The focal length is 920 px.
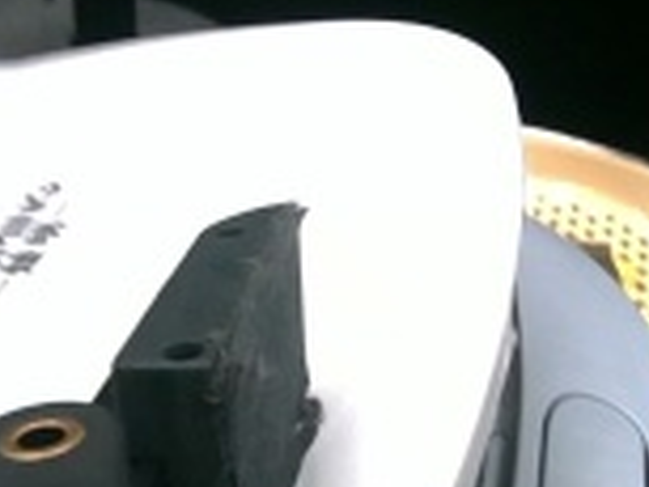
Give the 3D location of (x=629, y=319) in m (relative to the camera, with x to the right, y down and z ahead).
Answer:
(0.064, 0.016, 0.186)

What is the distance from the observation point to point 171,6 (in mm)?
1820

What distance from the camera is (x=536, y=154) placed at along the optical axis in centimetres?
47.2

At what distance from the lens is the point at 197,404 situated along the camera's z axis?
0.255 feet

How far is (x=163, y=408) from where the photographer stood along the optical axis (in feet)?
0.257

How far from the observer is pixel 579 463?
151 mm

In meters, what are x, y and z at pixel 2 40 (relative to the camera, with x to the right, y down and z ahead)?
(-0.614, -0.391, 1.902)

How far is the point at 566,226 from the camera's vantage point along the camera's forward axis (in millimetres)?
453

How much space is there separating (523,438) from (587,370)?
2.5 cm

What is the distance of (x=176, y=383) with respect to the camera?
78mm

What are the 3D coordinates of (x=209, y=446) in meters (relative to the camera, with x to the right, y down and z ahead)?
(-0.009, 0.017, 0.079)

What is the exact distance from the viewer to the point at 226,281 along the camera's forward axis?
0.304 feet

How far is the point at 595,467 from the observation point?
151mm
